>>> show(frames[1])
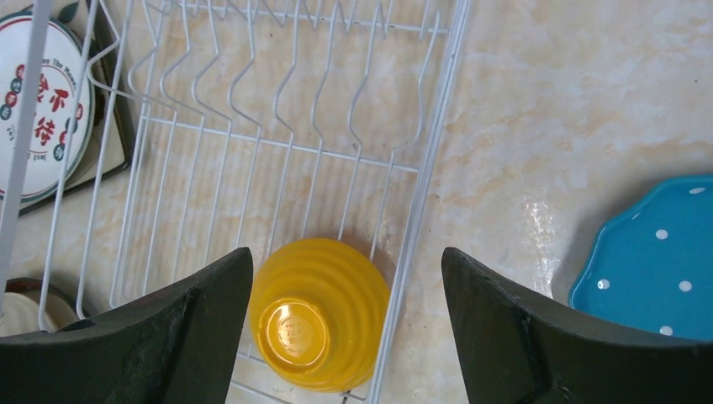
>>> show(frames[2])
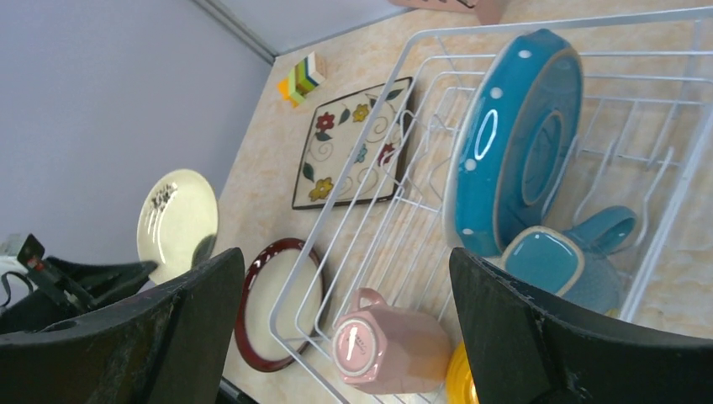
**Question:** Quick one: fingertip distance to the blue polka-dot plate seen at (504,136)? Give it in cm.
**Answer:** I estimate 14.8 cm.

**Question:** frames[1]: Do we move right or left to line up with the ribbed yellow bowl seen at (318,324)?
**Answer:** For the ribbed yellow bowl seen at (318,324), it's left.

